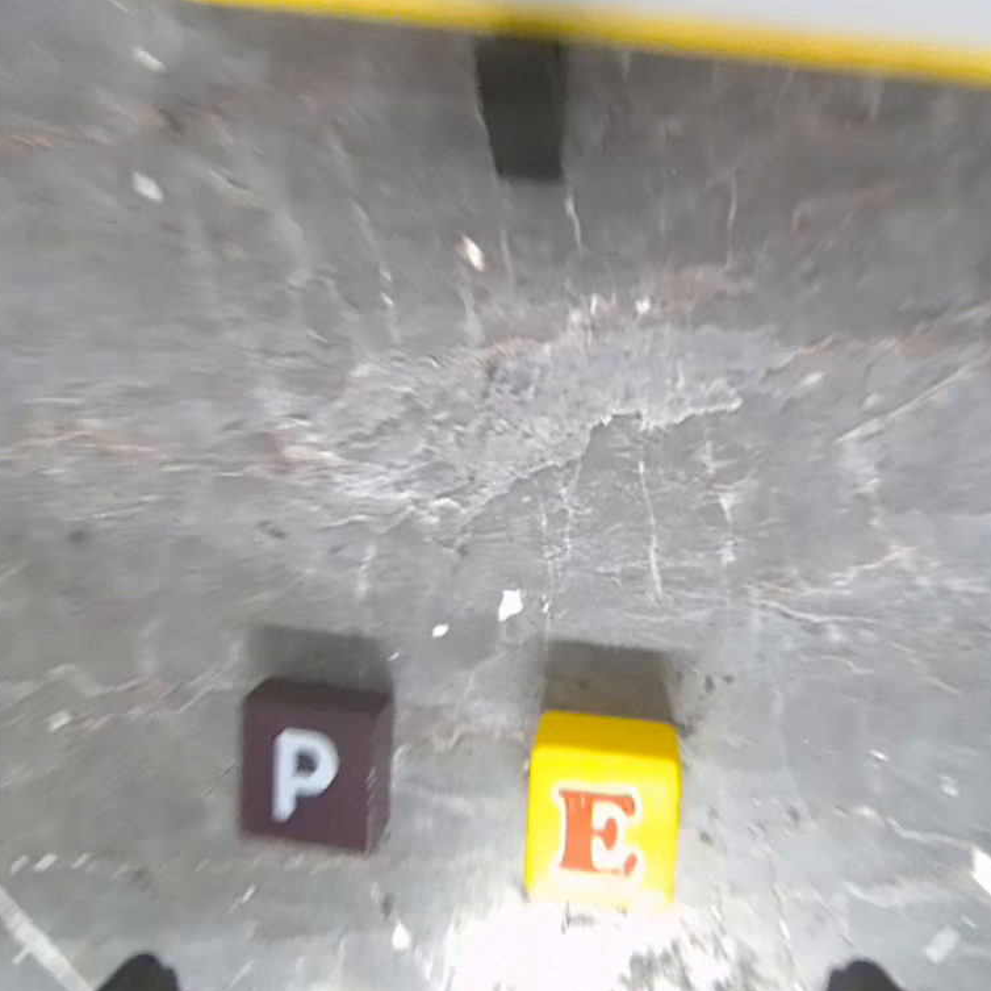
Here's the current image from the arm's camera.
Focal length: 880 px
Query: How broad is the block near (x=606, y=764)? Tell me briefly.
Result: To grasp the block near (x=606, y=764), the gripper must open about 29 millimetres.
